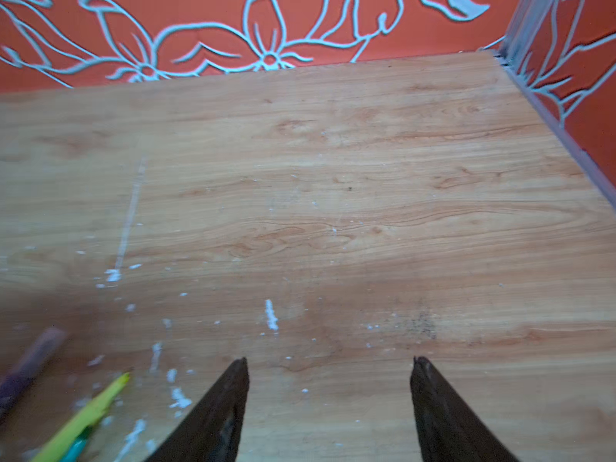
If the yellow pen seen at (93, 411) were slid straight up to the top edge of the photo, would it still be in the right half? no
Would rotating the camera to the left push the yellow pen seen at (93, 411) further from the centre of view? no
